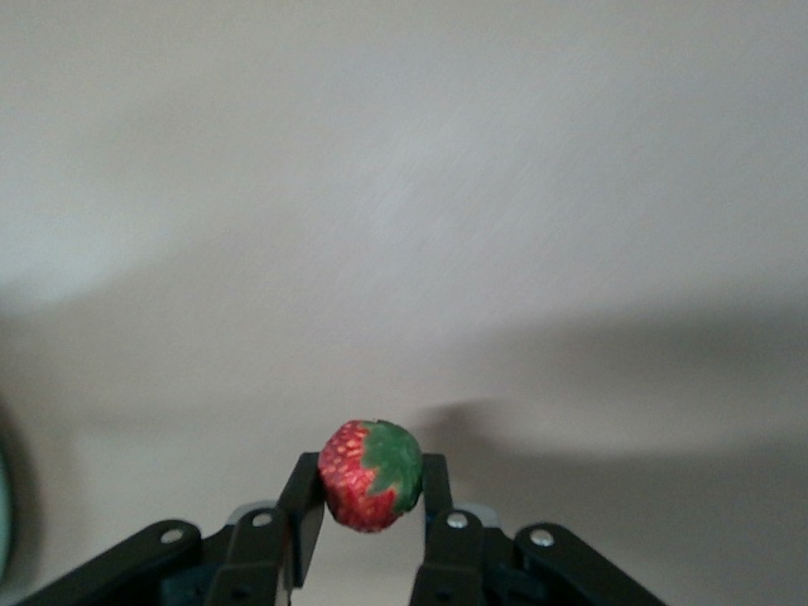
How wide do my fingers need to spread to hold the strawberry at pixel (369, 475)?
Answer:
approx. 3.0 cm
